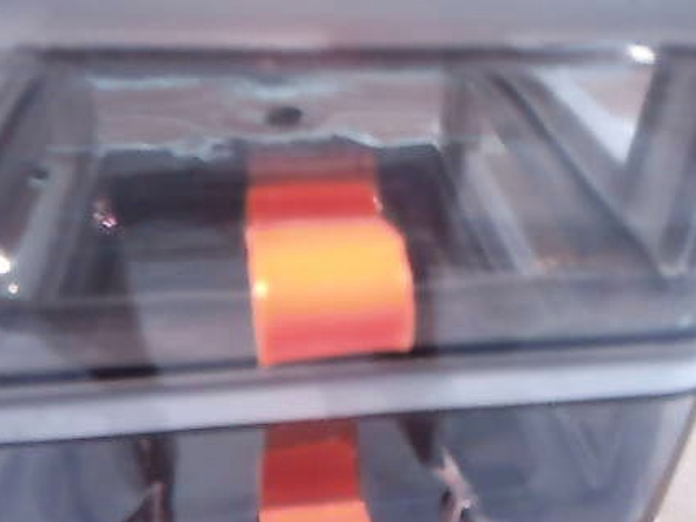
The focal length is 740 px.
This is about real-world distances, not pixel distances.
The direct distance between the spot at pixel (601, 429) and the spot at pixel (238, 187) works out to 7cm.
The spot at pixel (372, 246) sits 8cm from the camera.
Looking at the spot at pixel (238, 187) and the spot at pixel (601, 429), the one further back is the spot at pixel (601, 429).
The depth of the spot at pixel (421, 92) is 9cm.
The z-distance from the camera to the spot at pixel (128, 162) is 9cm.
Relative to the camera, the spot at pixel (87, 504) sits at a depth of 11cm.
